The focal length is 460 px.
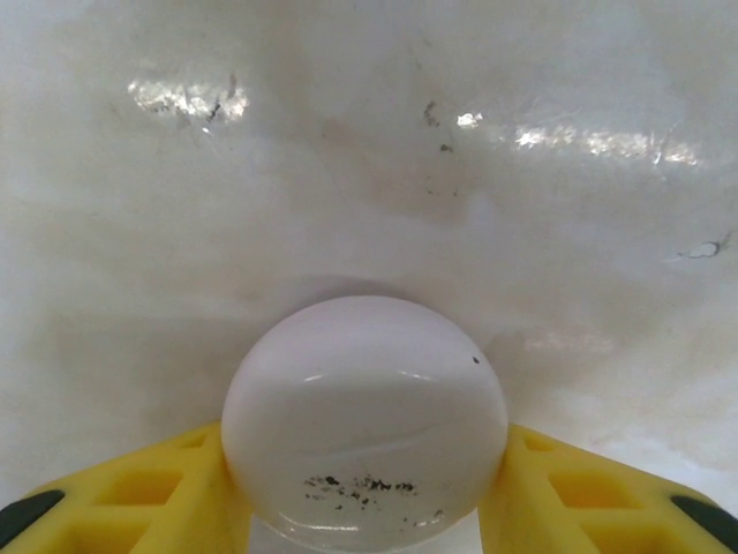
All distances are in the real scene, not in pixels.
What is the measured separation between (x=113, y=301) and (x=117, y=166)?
0.024 meters

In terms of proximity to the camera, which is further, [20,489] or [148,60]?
[20,489]

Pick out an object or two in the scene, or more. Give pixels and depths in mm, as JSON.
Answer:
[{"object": "white case", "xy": [366, 421], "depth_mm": 68}]

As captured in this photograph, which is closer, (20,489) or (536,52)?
(536,52)

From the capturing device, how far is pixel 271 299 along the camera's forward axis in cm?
8.3

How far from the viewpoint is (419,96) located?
2.83 inches

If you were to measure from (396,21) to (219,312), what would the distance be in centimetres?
5.7

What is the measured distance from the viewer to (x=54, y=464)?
95 mm

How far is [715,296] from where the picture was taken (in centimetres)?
8.8

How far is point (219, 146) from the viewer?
73mm

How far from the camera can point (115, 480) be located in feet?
0.213

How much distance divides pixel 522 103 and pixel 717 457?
0.094 metres

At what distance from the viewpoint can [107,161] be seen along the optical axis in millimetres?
73

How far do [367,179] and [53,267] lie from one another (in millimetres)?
57

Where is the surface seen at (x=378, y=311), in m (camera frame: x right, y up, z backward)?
(0.003, -0.005, -0.072)

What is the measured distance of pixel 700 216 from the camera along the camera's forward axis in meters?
0.081

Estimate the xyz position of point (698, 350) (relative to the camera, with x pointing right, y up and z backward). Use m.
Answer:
(0.069, -0.014, -0.092)
